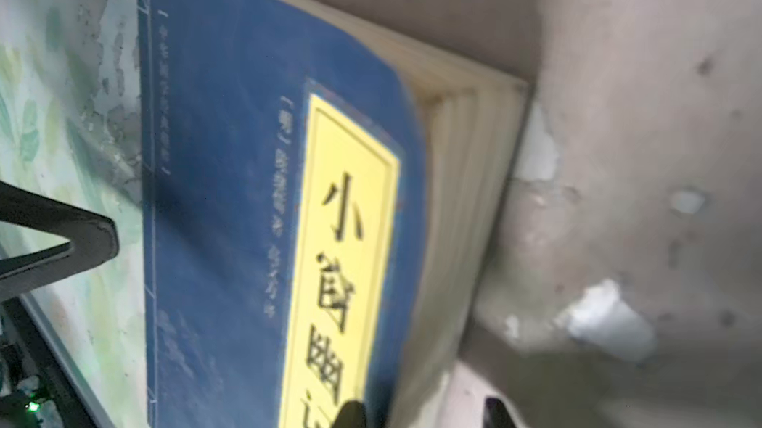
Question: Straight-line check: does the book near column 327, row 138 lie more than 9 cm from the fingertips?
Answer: no

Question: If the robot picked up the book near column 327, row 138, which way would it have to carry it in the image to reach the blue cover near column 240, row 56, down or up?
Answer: up

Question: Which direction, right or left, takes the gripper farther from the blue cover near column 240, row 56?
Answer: right

